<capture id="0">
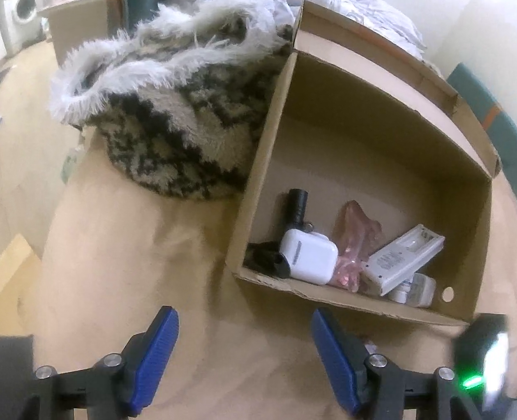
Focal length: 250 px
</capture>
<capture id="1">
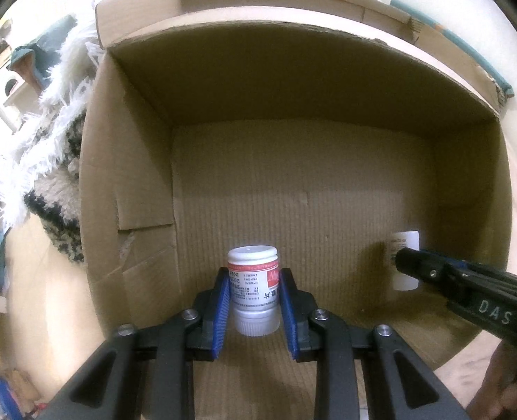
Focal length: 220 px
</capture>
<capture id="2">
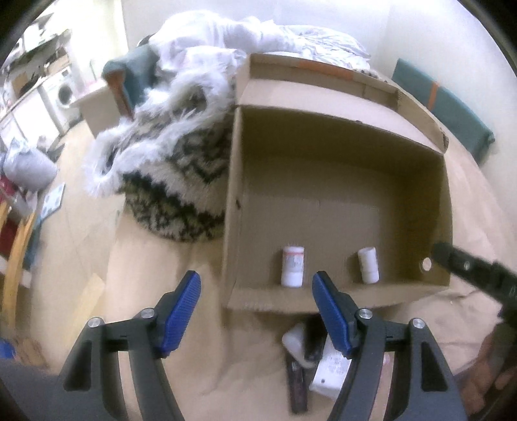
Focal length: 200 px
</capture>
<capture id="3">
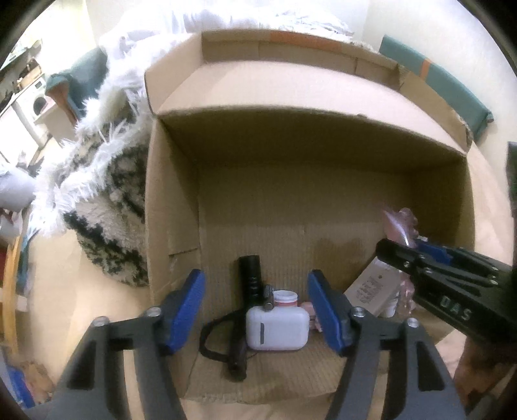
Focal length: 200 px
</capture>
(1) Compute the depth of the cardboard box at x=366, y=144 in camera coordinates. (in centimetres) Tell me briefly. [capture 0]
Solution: About 27.9 centimetres.
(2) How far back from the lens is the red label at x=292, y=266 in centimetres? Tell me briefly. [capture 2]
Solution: Roughly 22.5 centimetres from the viewpoint.
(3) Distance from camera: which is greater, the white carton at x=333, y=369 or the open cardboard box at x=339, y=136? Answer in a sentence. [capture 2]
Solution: It's the open cardboard box.
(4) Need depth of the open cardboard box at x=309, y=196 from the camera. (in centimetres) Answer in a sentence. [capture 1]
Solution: Its depth is about 16.5 centimetres.
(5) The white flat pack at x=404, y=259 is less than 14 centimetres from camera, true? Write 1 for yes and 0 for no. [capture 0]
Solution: 0
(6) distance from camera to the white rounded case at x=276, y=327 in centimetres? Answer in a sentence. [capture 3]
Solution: I'd say 14.5 centimetres.
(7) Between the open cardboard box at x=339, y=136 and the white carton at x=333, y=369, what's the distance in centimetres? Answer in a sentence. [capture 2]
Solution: It comes to 25.0 centimetres.
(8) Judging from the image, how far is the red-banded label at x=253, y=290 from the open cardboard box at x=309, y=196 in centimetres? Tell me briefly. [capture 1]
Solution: Close to 9.3 centimetres.
